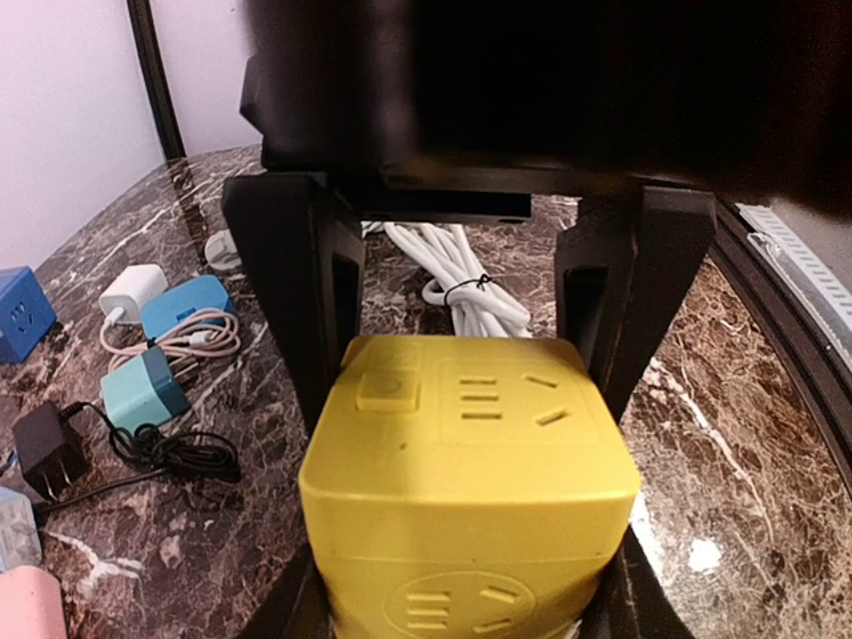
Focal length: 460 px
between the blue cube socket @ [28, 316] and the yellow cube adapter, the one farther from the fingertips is the blue cube socket.
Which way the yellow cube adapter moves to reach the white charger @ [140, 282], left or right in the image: left.
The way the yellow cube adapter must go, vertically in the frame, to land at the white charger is up.
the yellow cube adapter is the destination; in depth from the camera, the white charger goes closer
